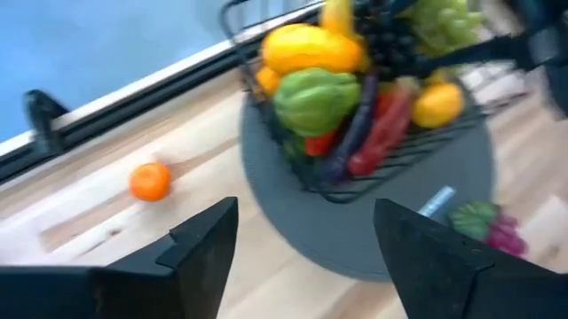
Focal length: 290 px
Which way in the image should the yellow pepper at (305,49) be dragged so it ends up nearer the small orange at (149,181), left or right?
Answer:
left
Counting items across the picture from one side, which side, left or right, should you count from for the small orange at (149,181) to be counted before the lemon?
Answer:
left
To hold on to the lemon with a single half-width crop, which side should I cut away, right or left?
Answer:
left
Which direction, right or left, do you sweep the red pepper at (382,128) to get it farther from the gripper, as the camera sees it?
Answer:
right
